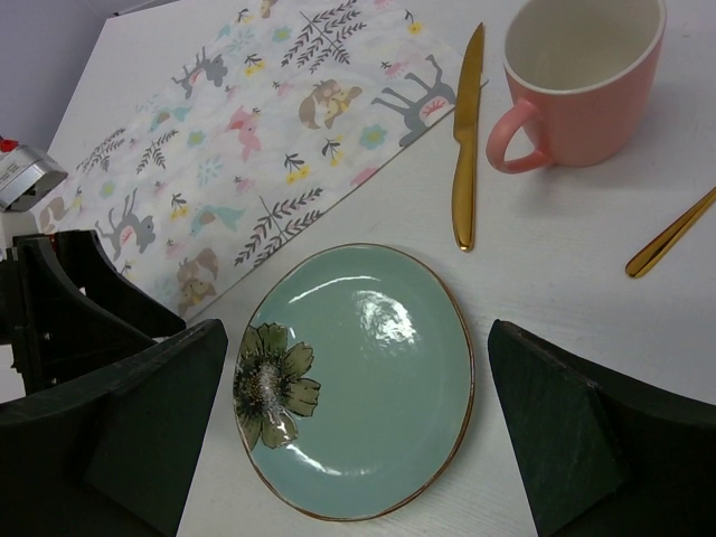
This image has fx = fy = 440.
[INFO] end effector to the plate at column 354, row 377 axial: 7.6 centimetres.
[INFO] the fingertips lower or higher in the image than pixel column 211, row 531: Higher.
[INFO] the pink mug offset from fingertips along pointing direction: 20.3 centimetres.
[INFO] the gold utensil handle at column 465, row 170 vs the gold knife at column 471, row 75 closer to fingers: The gold utensil handle.
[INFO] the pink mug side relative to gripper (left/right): Right.
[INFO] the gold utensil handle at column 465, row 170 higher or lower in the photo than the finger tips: Higher.
